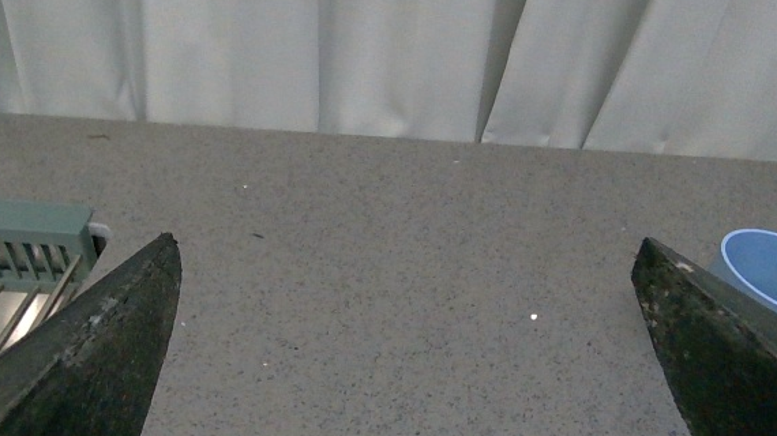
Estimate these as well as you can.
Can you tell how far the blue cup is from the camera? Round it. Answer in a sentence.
The estimated depth of the blue cup from the camera is 38 cm.
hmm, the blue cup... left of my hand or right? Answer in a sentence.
To grasp the blue cup, the jaws have to slide right.
